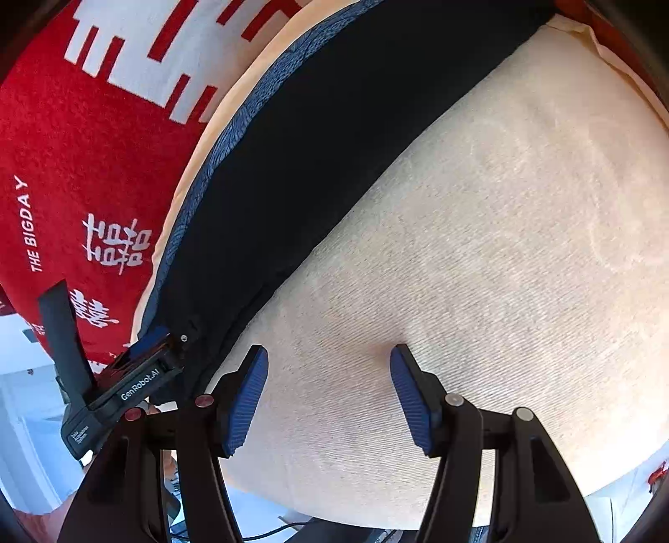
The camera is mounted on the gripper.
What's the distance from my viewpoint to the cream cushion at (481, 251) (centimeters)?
10.0
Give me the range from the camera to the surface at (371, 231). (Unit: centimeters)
13.2
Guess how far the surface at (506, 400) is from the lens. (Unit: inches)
3.7
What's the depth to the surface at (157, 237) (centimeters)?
35.4
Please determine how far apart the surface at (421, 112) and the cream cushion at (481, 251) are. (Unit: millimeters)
72
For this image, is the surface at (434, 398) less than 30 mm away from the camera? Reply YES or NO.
NO.
